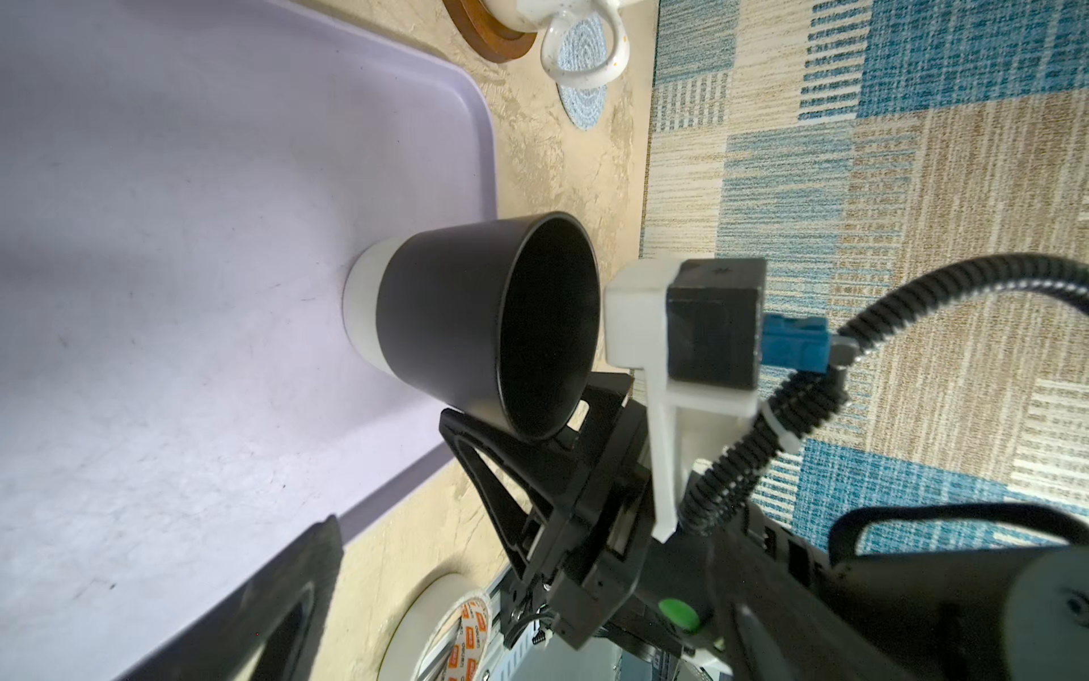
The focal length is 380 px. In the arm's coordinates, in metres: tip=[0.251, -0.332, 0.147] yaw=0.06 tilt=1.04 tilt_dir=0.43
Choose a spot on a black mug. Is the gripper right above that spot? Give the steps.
Black mug: at (471, 303)
Spot straight below the gripper: (260, 432)
Error right in the picture ≈ 0.036 m
Error up in the picture ≈ 0.052 m
Picture right, in the arm's axes = (cos(yaw), sin(yaw)) = (cos(0.06), sin(0.06)) = (0.998, 0.060)
Picture up, in the arm's axes = (-sin(yaw), cos(yaw)) = (-0.060, 0.998)
Move = error right · picture right + error up · picture up = 0.036 · (0.998, 0.060) + 0.052 · (-0.060, 0.998) = (0.033, 0.054) m
New position = tip + move = (0.251, -0.332) + (0.033, 0.054) = (0.284, -0.278) m
Length of the move = √(0.033² + 0.054²) = 0.063 m
Lined up (within 0.02 m)? 0.063 ≥ 0.02, so no
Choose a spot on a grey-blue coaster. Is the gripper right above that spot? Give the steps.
Grey-blue coaster: at (584, 50)
Spot straight below the gripper: (260, 432)
Error right in the picture ≈ 0.286 m
Error up in the picture ≈ 0.251 m
Picture right, in the arm's axes = (cos(yaw), sin(yaw)) = (cos(0.06), sin(0.06)) = (0.998, 0.060)
Picture up, in the arm's axes = (-sin(yaw), cos(yaw)) = (-0.060, 0.998)
Move = error right · picture right + error up · picture up = 0.286 · (0.998, 0.060) + 0.251 · (-0.060, 0.998) = (0.270, 0.268) m
New position = tip + move = (0.251, -0.332) + (0.270, 0.268) = (0.521, -0.064) m
Length of the move = √(0.270² + 0.268²) = 0.380 m
Lined up (within 0.02 m)? 0.380 ≥ 0.02, so no
